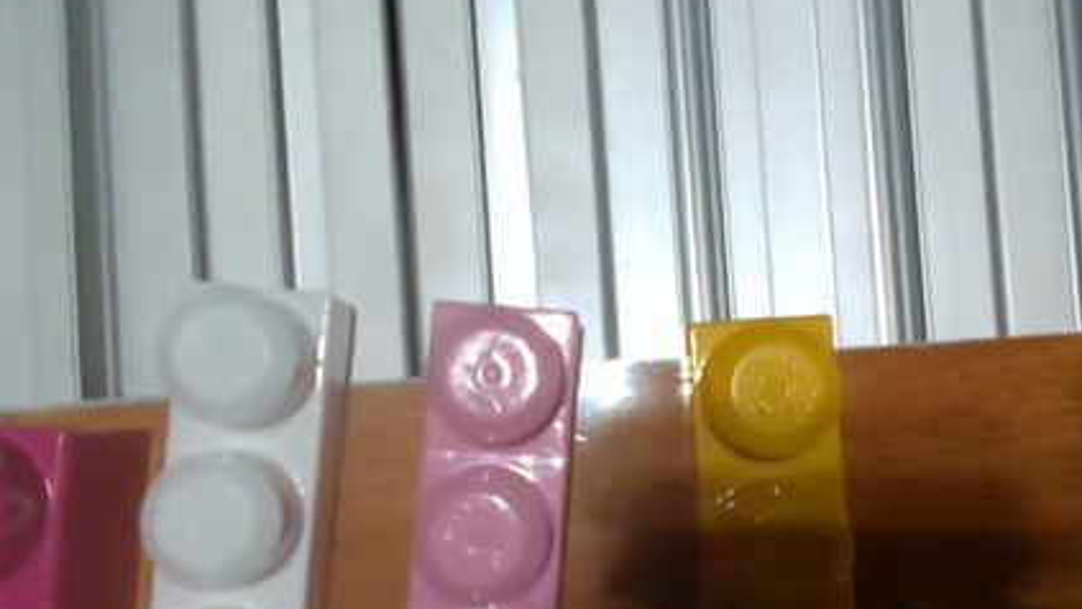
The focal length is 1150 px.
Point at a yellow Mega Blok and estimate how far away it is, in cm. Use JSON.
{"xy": [778, 553], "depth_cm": 23.6}
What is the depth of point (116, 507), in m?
0.240
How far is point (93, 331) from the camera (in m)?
0.265
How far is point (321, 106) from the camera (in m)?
0.268
